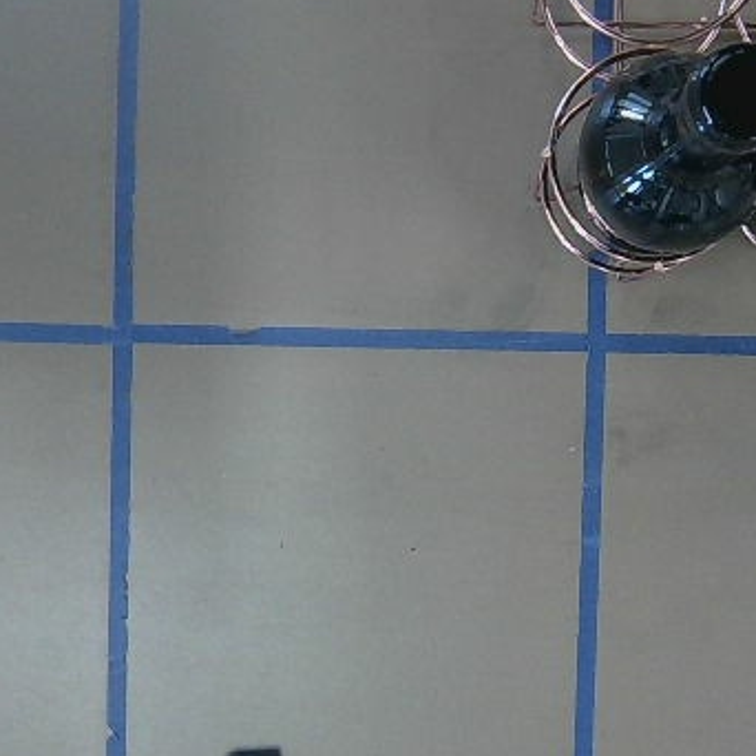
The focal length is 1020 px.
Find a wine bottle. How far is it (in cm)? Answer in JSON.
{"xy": [681, 124], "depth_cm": 30.1}
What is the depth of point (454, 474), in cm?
53.2
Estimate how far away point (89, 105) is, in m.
0.52
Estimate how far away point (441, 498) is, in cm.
53.3
